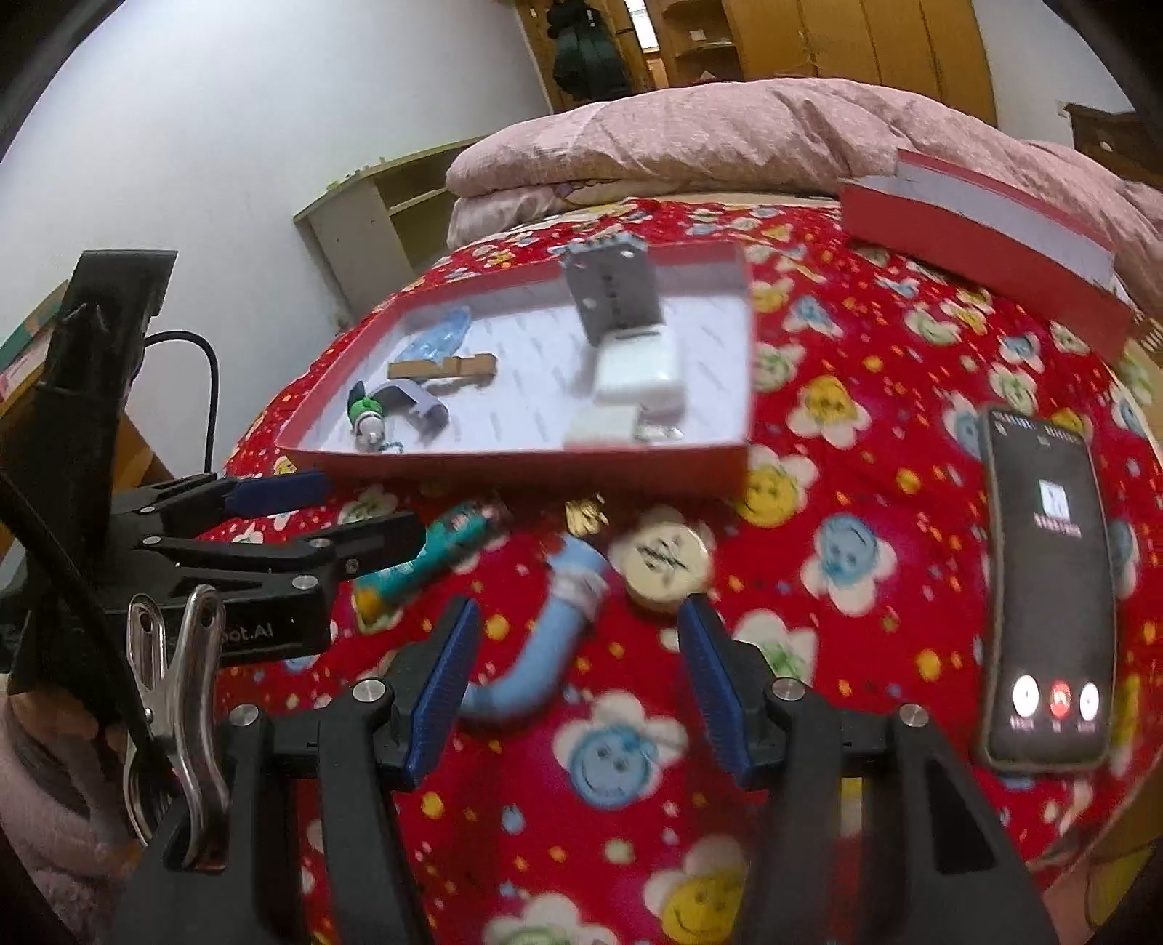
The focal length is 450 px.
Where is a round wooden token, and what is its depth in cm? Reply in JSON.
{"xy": [668, 559], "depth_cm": 14.9}
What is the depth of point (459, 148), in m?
1.33
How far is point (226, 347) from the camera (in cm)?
102.7
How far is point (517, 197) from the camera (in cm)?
71.2
